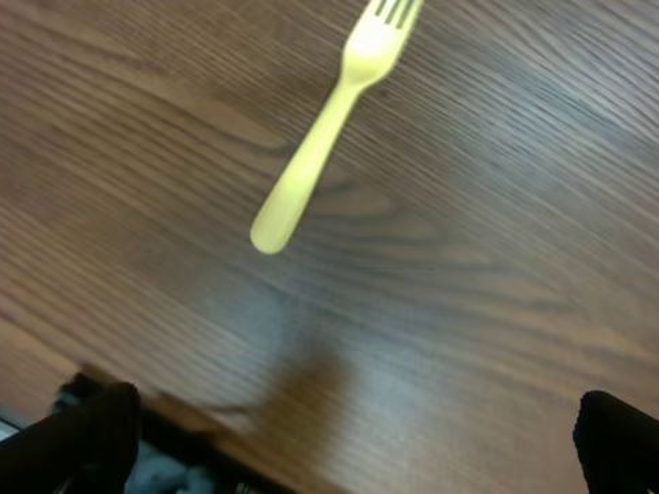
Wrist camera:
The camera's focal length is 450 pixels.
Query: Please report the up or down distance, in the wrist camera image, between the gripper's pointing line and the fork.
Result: It's 7 centimetres up.
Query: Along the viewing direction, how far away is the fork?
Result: It's roughly 22 centimetres from the lens.
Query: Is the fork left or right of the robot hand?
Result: Right!
